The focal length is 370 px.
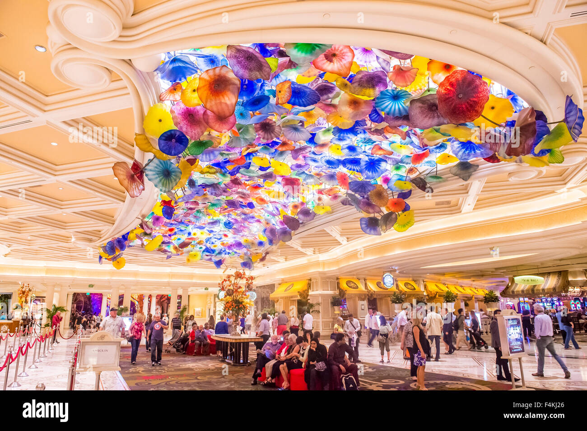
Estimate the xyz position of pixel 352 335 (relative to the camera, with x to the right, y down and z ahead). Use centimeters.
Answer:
(166, 338, 1046)

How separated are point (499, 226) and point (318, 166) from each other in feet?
22.9

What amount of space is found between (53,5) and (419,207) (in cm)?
908

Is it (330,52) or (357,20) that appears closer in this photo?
(357,20)

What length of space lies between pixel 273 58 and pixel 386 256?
35.9 ft

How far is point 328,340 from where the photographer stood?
16.4 m

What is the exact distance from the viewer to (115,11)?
2.75 meters

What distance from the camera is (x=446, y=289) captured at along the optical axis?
21062 mm

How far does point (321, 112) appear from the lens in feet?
14.2

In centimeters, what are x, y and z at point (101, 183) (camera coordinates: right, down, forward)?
(-403, -66, 780)

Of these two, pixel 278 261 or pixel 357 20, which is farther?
pixel 278 261

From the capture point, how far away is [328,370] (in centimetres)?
568

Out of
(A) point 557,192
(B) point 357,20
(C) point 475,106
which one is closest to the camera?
(B) point 357,20

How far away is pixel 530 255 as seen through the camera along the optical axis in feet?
43.1

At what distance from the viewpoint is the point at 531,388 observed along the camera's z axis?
661 cm

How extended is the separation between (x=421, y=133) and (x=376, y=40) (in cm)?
188

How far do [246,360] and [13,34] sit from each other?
343 inches

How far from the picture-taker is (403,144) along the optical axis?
201 inches

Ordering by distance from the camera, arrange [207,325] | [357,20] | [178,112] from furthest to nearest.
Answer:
1. [207,325]
2. [178,112]
3. [357,20]

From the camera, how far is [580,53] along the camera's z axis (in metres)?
3.68

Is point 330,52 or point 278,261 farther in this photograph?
point 278,261

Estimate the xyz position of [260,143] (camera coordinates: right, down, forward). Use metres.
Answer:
(-0.47, -1.01, 5.23)

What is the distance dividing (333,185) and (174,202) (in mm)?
3150
